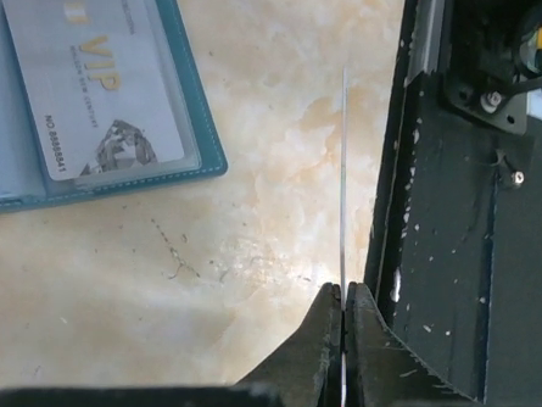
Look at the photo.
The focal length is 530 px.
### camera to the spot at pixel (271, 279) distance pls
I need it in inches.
10 inches

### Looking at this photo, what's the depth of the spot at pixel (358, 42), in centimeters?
32 centimeters

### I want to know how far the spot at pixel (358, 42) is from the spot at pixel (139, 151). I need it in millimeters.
158 millimeters

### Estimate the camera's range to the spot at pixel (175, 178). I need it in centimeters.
24 centimeters

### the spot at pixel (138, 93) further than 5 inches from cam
Yes

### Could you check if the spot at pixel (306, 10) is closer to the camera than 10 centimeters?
No

